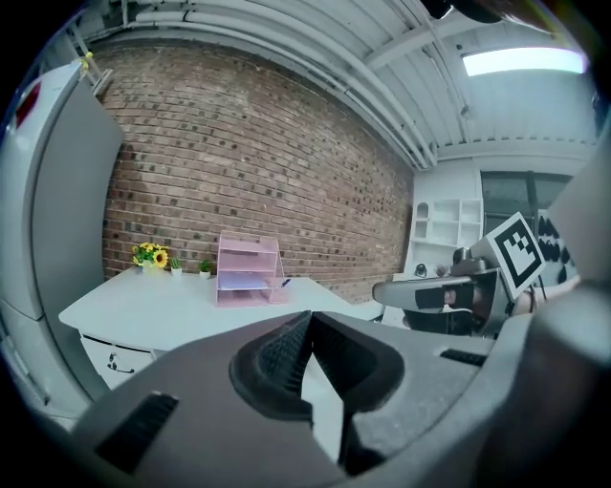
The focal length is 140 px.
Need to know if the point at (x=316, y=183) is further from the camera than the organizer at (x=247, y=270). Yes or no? yes
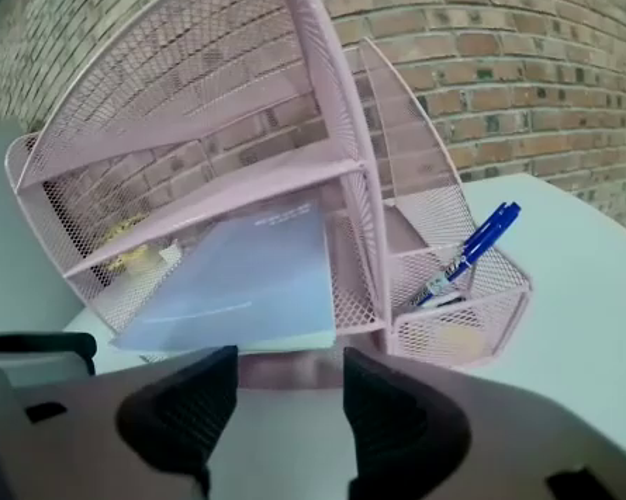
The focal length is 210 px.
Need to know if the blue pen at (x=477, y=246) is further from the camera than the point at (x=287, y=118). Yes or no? no
